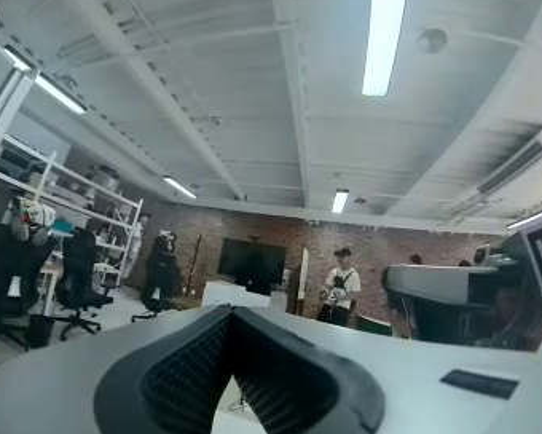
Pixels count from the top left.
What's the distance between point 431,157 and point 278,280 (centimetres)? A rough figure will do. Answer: ~309 cm
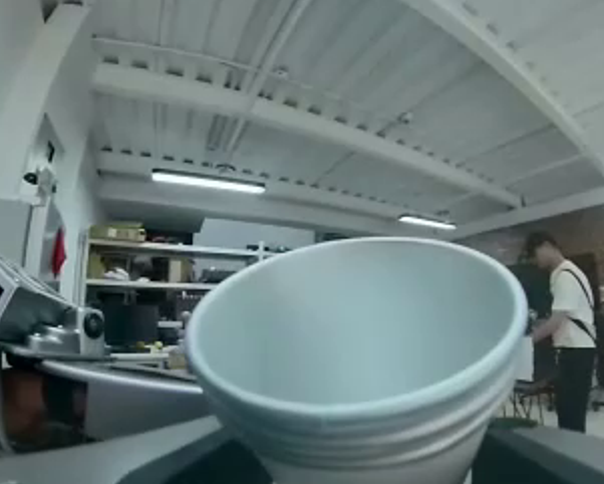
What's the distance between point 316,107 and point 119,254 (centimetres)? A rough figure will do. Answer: ~280 cm
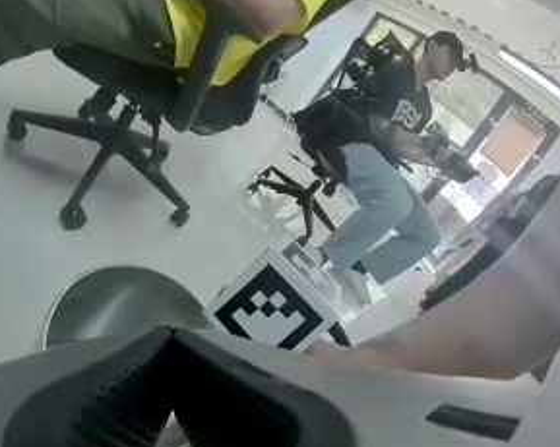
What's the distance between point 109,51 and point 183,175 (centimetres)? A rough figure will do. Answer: ~82 cm
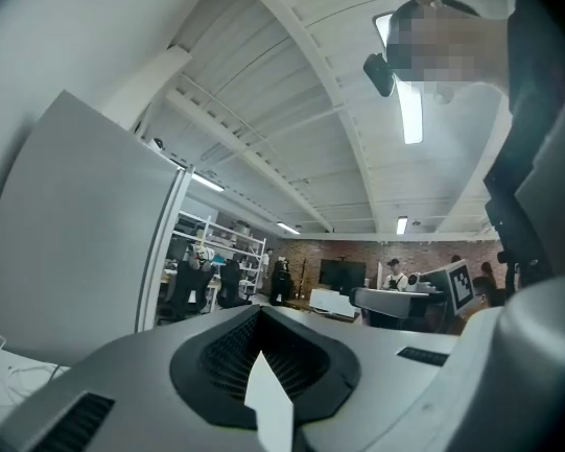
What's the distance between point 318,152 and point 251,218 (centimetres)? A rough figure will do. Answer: ~296 cm
